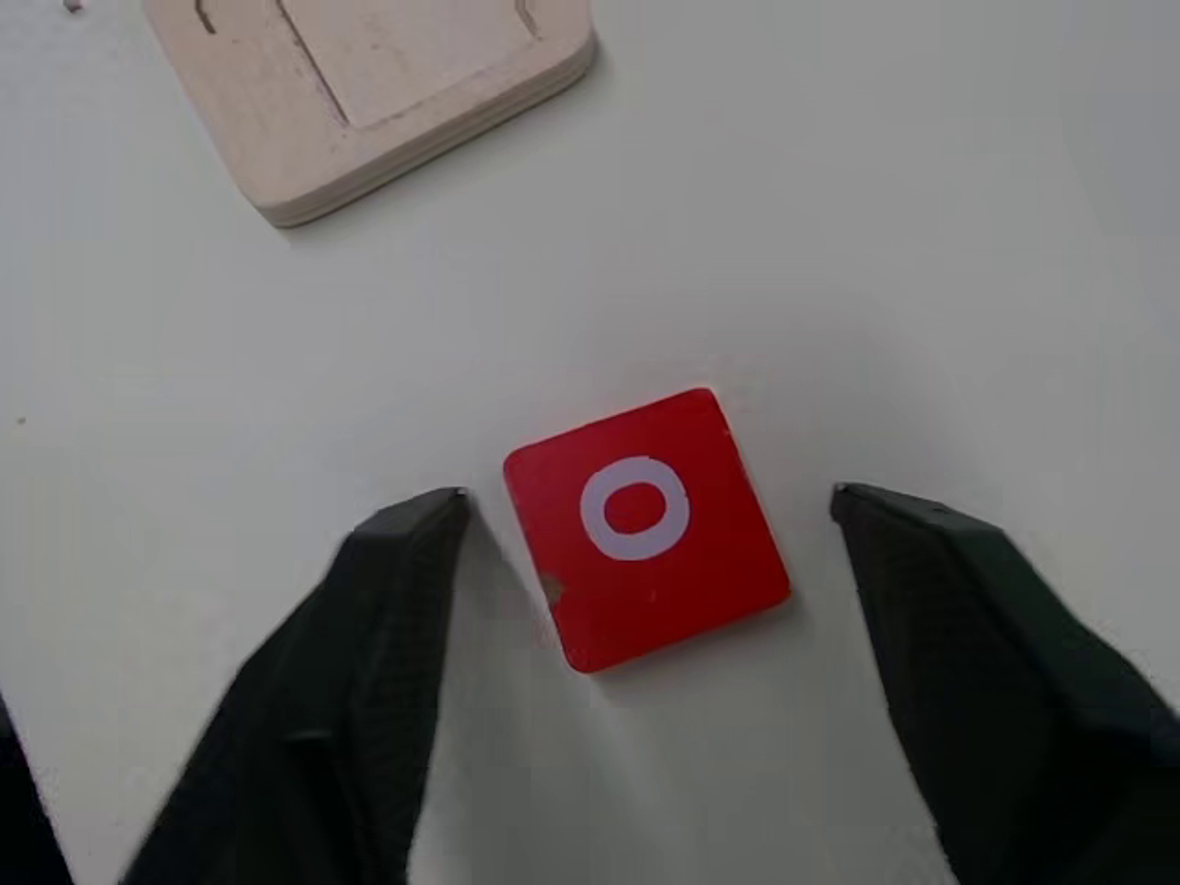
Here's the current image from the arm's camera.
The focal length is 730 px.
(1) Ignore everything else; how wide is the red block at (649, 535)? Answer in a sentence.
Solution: A grasp on the red block at (649, 535) requires a jaw opening of about 3.2 cm.
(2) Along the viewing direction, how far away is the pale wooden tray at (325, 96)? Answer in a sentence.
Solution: Measured from the camera, the pale wooden tray at (325, 96) is 11.3 cm away.
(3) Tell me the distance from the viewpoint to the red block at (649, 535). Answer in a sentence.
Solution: The estimated depth of the red block at (649, 535) from the camera is 10.0 cm.
